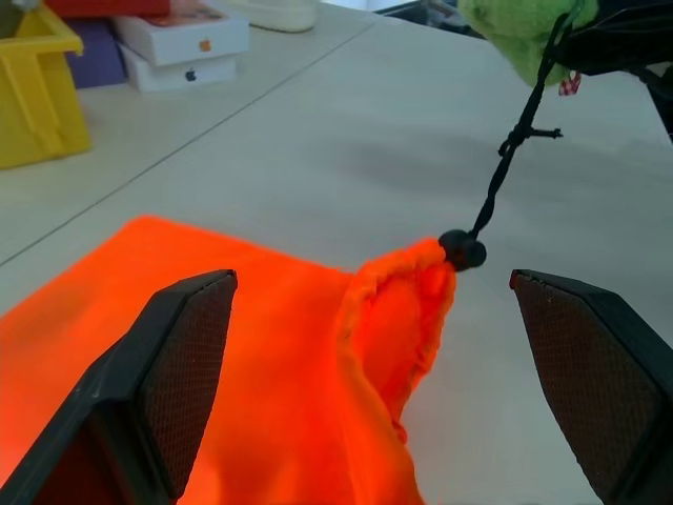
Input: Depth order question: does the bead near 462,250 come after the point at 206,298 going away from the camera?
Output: Yes
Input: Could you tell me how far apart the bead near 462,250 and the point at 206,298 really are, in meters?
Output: 0.100 m
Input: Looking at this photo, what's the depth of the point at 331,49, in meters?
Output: 0.521 m
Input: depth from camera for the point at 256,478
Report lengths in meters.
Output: 0.144 m
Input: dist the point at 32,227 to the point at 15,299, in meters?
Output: 0.056 m
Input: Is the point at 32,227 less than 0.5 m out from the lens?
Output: Yes
